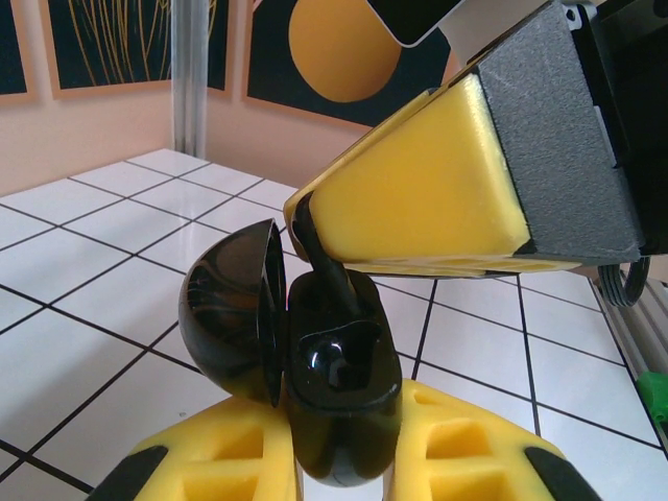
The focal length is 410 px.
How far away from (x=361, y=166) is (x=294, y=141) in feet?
2.128

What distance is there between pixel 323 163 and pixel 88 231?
38.0 cm

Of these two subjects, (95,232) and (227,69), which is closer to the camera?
(95,232)

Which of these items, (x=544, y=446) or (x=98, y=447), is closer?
(x=544, y=446)

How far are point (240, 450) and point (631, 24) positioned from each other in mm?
128

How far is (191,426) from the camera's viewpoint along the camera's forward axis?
67mm

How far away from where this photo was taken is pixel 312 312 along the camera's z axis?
0.268 feet

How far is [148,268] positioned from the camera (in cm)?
40.8

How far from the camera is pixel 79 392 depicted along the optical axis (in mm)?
275

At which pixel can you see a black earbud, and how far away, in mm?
(351, 303), 83 mm

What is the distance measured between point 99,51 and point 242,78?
21.7 centimetres

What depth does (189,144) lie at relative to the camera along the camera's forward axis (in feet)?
2.446

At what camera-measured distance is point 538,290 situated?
512mm

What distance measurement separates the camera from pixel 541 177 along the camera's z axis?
0.254 feet

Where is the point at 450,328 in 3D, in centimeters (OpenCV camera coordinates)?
(11.8, 7.5, 41.2)

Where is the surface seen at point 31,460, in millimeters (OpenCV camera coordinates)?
(-170, 118, 232)

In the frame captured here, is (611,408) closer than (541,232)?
No

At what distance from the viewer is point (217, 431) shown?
67mm

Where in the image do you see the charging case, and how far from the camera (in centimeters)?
(342, 402), 6.4 centimeters
